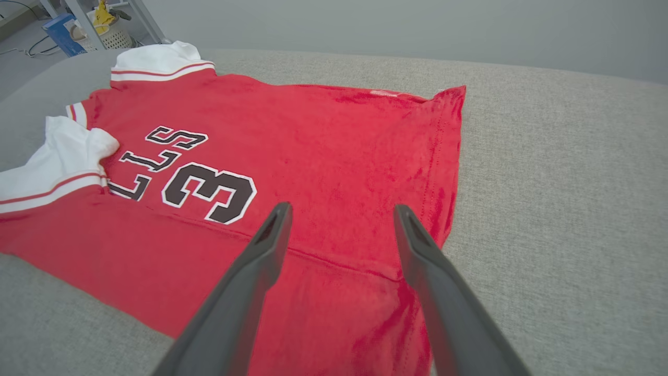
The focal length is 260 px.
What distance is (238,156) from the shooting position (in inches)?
9.18

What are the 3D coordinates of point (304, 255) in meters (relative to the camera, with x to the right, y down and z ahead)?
(-0.019, 0.047, 0.177)

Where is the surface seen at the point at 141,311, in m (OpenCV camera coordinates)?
(-0.130, 0.085, 0.171)

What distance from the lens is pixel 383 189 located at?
19.6 cm

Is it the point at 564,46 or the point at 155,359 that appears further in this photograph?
the point at 564,46

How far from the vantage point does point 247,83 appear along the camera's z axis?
291 mm

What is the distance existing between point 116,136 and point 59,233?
0.380 feet

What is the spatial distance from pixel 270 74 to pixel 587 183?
327 millimetres

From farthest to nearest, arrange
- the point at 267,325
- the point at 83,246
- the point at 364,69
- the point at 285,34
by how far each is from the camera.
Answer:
the point at 285,34, the point at 364,69, the point at 83,246, the point at 267,325

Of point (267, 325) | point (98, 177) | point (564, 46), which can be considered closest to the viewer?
point (267, 325)

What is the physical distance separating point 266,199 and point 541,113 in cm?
25.8

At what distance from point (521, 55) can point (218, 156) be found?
1.662 feet

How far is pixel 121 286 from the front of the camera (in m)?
0.183

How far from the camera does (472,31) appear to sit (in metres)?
0.424

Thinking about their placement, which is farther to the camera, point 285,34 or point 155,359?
point 285,34

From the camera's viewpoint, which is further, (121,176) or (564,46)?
(564,46)

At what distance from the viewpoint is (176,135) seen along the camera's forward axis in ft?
0.858

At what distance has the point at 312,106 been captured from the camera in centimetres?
26.3

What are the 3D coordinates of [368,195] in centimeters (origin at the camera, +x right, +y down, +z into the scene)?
(2.7, 0.6, 19.6)

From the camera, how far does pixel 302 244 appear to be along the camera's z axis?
0.181m

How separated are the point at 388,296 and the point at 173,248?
0.160 metres

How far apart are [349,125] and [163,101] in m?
0.229

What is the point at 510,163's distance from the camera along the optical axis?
20.1 cm
